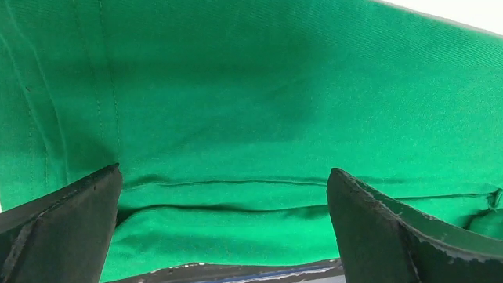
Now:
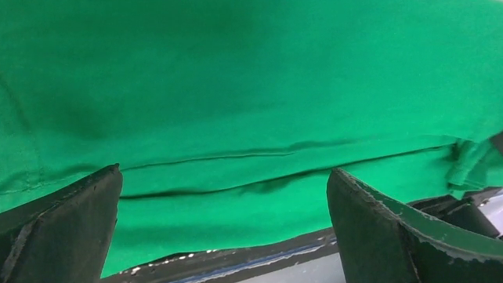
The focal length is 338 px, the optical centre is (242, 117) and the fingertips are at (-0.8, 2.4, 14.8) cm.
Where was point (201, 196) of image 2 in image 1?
[248, 214]
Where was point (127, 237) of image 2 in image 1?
[167, 244]
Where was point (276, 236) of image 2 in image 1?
[302, 258]
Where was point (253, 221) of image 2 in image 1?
[286, 241]
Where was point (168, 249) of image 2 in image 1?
[202, 259]
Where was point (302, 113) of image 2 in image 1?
[369, 151]
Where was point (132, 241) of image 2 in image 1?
[172, 248]
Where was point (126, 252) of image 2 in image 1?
[163, 257]
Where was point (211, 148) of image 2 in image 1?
[274, 172]
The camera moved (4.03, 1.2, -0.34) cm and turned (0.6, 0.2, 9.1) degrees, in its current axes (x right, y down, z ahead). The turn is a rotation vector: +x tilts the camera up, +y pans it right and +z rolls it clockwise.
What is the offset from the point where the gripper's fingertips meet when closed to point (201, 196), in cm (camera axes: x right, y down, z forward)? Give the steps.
In image 1: (248, 214)
Lens distortion: small
With the camera's turn undone = (248, 214) rotated by (-0.6, -0.2, -9.1) degrees = (262, 216)
Parallax in x = 262 − 201 = 61 px
Pixels from centre = 262 − 242 = 20 px
Depth = (focal length × move right − pixels from centre × move ahead) / parallax = (338 × 4.03 − 20 × (-0.34)) / 61 = (1362.14 − (-6.8)) / 61 = 1368.94 / 61 = 22.4 cm
Right of the camera = (x − centre x) × depth / focal length = (201 − 242) × 22.4 / 338 = -2.7 cm
Down from the camera = (y − centre y) × depth / focal length = (196 − 117) × 22.4 / 338 = 5.2 cm
From the fingertips = (right, down, depth) − fingertips = (-2.7, 5.2, 22.4) − (-0.8, 2.4, 14.8) = (-1.9, 2.8, 7.6) cm
Would closing now pinch that exact spot? no
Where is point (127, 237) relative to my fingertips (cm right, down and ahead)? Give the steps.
In image 1: (167, 244)
Lens distortion: small
With the camera's turn undone = (167, 244) rotated by (-0.6, -0.2, -9.1) degrees = (187, 259)
Parallax in x = 187 − 127 = 60 px
Pixels from centre = 187 − 242 = -55 px
Depth = (focal length × move right − pixels from centre × move ahead) / parallax = (338 × 4.03 − (-55) × (-0.34)) / 60 = (1362.14 − 18.7) / 60 = 1343.44 / 60 = 22.4 cm
Right of the camera = (x − centre x) × depth / focal length = (127 − 242) × 22.4 / 338 = -7.6 cm
Down from the camera = (y − centre y) × depth / focal length = (237 − 117) × 22.4 / 338 = 8.0 cm
From the fingertips = (right, down, depth) − fingertips = (-7.6, 8.0, 22.4) − (-0.8, 2.4, 14.8) = (-6.8, 5.6, 7.6) cm
Would closing now pinch that exact spot? no
